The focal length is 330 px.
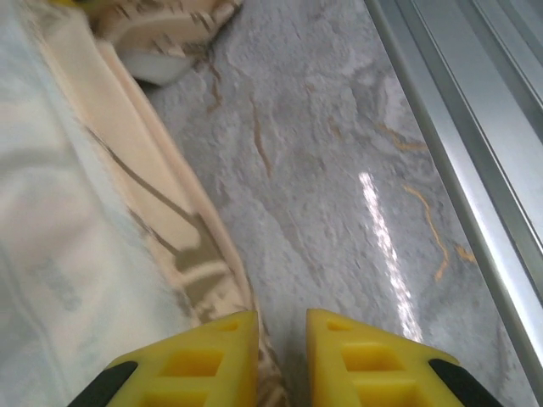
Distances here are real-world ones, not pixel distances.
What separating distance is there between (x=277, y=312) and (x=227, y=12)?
0.14 m

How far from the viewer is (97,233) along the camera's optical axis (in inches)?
4.42

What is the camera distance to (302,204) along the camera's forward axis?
123 millimetres

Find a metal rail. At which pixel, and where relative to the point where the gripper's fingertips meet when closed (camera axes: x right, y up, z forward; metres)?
(474, 153), offset (0.076, 0.055, 0.036)

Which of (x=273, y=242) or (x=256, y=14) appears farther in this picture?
(x=256, y=14)

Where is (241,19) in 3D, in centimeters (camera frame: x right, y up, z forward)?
(-1.7, 9.4, 16.8)

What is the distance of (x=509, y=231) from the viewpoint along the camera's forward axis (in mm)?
115

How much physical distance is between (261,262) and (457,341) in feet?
0.21

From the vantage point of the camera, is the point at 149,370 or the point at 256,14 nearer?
the point at 149,370

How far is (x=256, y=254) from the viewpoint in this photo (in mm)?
115

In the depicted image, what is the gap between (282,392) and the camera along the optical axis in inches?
3.82

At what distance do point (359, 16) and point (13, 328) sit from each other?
0.626ft

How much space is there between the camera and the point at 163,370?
0.06 meters

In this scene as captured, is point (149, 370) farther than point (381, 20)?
No

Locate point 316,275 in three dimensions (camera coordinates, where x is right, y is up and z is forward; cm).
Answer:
(1.4, -2.4, 11.1)

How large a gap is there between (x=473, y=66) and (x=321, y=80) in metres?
0.07

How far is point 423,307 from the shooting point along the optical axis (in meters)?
0.10

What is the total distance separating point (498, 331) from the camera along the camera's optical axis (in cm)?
10.1
